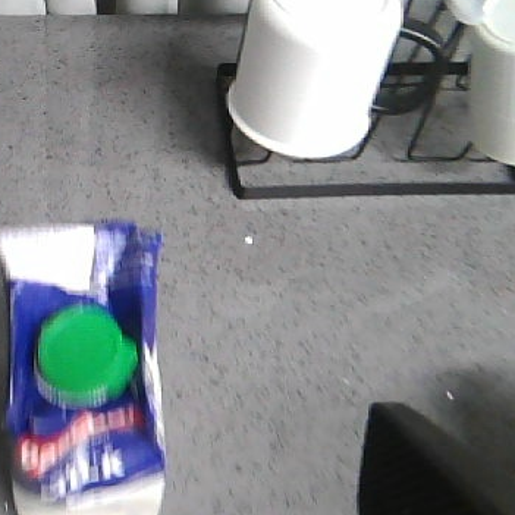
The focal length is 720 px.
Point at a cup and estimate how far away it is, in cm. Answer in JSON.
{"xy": [327, 22], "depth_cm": 41.0}
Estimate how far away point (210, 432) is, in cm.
44.7
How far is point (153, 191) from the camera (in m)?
0.538
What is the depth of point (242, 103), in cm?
45.6
